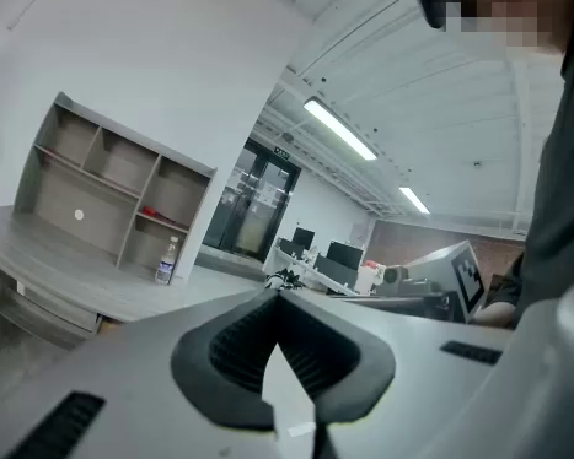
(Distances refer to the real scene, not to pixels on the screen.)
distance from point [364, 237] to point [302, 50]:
4.78 m.
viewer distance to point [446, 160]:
2.08 m.
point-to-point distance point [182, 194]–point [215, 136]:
0.35 m.
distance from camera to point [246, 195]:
3.66 m.
